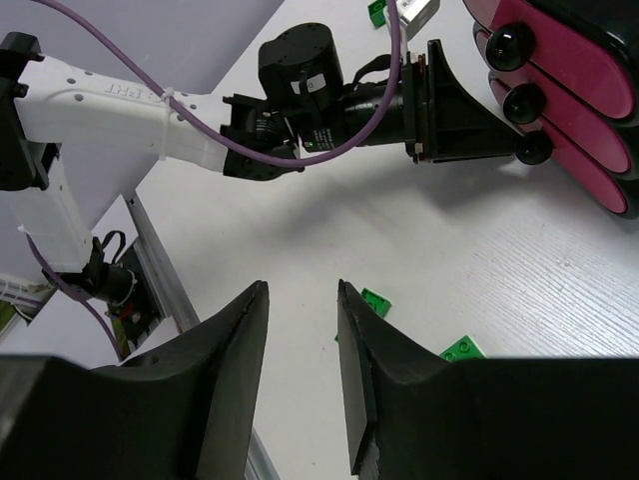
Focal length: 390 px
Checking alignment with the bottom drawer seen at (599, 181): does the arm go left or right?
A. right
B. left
A. right
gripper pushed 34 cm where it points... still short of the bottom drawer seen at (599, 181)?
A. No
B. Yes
A. No
